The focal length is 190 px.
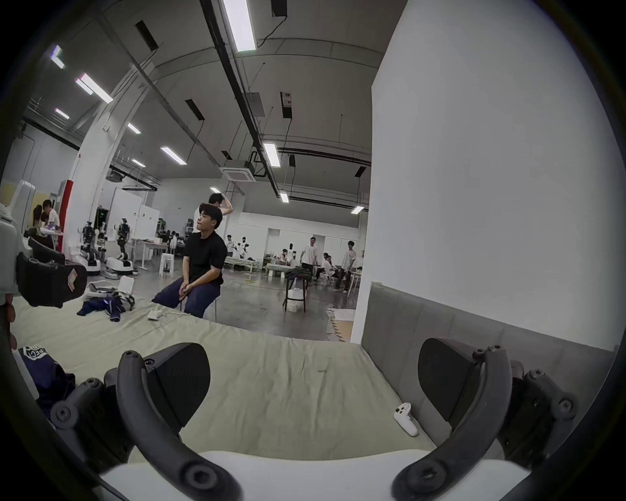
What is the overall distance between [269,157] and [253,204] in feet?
13.443

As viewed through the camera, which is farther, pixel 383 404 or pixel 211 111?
pixel 211 111

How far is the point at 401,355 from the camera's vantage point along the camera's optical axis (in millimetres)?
571

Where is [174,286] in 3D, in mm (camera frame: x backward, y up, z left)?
(-1316, -314, 1218)

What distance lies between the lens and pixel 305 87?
145.09 inches

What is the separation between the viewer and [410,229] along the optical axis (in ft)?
2.690

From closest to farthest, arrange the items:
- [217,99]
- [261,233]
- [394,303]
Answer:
1. [394,303]
2. [217,99]
3. [261,233]

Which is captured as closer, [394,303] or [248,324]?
[394,303]

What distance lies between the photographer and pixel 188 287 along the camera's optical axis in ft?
4.206

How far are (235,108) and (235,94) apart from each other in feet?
9.350

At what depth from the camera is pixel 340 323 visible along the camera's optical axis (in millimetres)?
2713

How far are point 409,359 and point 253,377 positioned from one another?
55.9 centimetres

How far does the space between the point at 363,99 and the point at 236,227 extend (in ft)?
23.023

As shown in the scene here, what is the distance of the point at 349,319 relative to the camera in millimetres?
2987

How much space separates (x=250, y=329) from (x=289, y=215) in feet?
22.069

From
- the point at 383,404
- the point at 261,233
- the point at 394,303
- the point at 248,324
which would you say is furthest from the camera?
the point at 261,233

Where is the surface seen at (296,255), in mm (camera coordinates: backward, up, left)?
(-8000, -192, 702)

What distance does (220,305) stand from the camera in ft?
8.907

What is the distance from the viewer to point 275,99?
4203mm

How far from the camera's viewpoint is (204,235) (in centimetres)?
148.3

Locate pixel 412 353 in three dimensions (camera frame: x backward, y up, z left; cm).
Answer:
(-51.5, -35.0, -33.9)

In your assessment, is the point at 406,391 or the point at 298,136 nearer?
the point at 406,391

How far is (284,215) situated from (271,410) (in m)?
8.219
